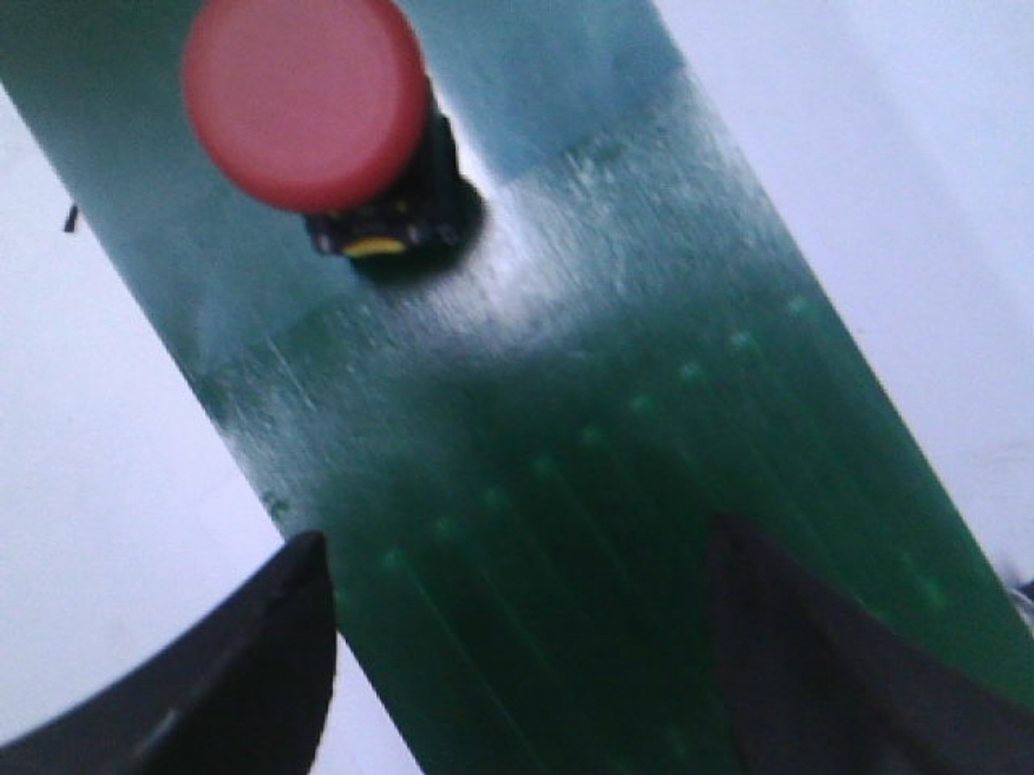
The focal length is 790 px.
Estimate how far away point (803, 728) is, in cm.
8.3
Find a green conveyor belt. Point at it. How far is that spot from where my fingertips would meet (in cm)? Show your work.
Where the fingertips would meet: at (532, 587), depth ≈ 11.7 cm
Green conveyor belt: at (514, 427), depth ≈ 19.5 cm
Ahead = object depth − fingertip depth = 19.5 − 11.7 = 7.8 cm
Right of the fingertips ≈ -0.2 cm
Down from the fingertips ≈ -1.8 cm
Total distance = √(ahead² + right² + down²) = √(7.8² + (-0.2)² + (-1.8)²) = 8.0 cm
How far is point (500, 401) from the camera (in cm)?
19.5
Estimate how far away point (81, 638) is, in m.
0.273
